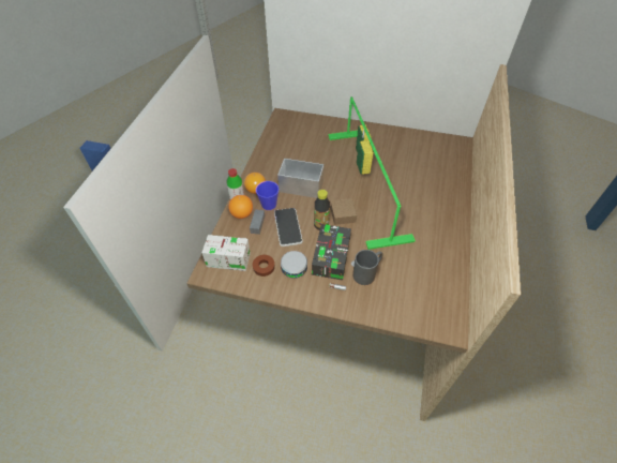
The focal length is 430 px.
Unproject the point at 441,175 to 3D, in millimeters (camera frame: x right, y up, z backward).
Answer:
(501, 212, -1627)

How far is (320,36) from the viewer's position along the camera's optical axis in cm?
159.0

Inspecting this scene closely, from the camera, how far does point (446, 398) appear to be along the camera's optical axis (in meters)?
1.770

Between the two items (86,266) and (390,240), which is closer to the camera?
(390,240)

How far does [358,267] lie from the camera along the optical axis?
127.3 cm

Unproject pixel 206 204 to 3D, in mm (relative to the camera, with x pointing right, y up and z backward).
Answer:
(-489, 131, -2037)

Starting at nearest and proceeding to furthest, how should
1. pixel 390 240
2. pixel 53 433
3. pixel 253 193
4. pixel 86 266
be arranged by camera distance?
pixel 390 240
pixel 253 193
pixel 53 433
pixel 86 266

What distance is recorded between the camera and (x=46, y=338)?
6.304ft

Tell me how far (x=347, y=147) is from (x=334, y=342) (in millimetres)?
851

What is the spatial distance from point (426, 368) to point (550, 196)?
4.409 feet

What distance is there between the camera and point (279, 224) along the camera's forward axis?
1468mm

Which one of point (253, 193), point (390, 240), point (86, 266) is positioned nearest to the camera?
point (390, 240)

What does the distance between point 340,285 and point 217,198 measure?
107.5cm

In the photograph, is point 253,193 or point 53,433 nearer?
point 253,193

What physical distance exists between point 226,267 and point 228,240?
0.088m

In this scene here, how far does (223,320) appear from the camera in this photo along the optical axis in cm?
197.7

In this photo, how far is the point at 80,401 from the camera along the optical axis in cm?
175.2

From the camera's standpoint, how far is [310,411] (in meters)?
1.735

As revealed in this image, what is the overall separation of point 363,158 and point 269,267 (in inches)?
19.58

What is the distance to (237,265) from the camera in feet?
4.393

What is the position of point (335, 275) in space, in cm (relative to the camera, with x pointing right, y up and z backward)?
(8.3, -13.6, -132.7)

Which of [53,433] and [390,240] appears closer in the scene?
[390,240]

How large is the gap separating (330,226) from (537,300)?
1.242 m
